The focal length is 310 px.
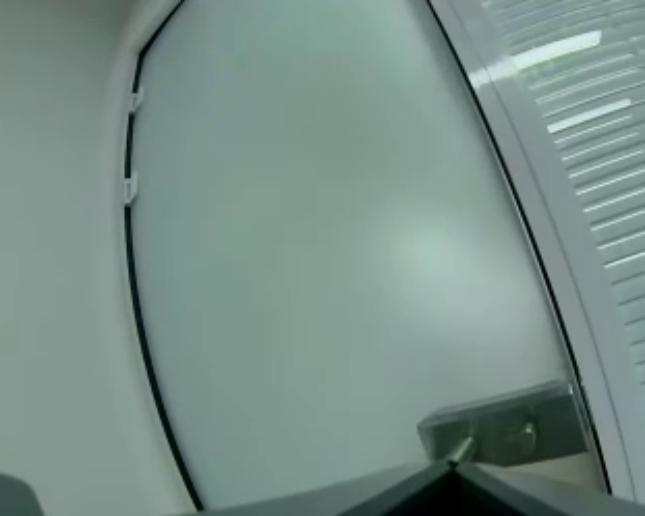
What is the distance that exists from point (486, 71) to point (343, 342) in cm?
37.7

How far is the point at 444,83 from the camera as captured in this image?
36.0cm

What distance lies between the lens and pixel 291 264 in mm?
479

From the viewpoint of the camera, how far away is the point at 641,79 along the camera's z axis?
19.8 centimetres

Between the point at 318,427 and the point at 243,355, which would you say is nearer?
the point at 318,427

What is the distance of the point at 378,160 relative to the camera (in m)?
0.405

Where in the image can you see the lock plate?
[502,421]

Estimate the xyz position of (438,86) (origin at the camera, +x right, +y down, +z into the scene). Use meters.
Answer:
(0.129, -0.224, 0.365)

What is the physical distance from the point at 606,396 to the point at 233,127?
706mm

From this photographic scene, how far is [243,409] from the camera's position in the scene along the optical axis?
53.5cm

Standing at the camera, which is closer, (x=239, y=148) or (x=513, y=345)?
(x=513, y=345)

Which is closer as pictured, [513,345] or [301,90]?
[513,345]

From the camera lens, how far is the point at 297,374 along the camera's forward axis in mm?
458

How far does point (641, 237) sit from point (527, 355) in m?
0.171

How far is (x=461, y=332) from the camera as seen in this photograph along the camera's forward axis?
31.3 cm

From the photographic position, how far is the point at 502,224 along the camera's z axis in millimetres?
298

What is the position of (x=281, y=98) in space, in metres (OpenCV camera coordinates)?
(-0.081, -0.265, 0.540)

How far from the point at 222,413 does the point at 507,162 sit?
615 mm
